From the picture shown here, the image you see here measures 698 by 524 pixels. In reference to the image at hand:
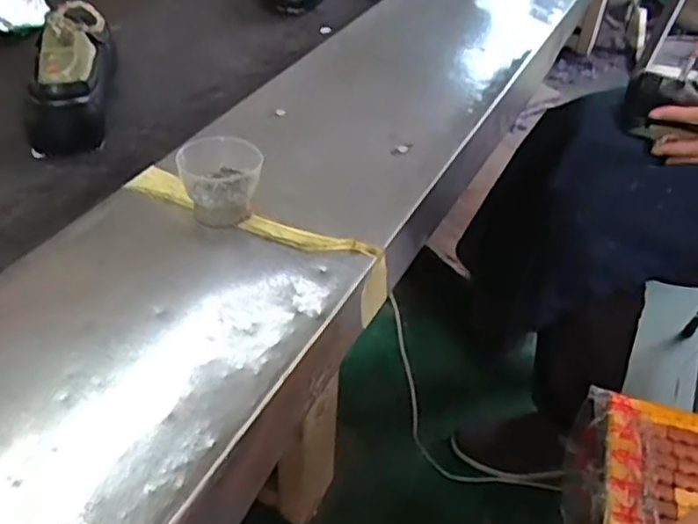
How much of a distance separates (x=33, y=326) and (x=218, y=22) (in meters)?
0.663

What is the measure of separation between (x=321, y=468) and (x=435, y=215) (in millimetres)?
457

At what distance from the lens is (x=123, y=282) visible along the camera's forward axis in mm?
485

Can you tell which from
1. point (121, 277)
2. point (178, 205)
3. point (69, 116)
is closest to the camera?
point (121, 277)

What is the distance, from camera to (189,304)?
18.55 inches

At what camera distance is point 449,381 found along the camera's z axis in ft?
4.269

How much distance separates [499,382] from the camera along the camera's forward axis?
4.194 feet

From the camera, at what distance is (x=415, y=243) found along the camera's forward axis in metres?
0.687

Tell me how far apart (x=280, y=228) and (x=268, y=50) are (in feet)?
1.427

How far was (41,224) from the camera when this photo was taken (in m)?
0.586

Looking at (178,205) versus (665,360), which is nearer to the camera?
(178,205)

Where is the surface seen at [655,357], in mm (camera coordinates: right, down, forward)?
(573, 179, 1298)

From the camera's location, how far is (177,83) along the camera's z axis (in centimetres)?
84.1

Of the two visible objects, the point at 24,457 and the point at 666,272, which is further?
the point at 666,272

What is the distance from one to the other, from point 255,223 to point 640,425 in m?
0.437

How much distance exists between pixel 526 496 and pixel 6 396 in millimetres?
861

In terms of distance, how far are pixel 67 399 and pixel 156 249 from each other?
141mm

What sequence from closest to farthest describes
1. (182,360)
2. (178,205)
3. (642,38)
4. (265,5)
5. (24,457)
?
1. (24,457)
2. (182,360)
3. (178,205)
4. (265,5)
5. (642,38)

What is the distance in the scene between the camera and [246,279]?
49.2cm

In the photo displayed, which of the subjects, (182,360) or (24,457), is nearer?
(24,457)

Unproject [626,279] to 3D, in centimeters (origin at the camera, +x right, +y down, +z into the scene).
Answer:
(34.7, 2.1, 86.9)

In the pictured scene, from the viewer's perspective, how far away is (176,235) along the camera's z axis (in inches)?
20.98

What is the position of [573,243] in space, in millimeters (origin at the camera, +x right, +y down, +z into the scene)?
(273, -23, 844)
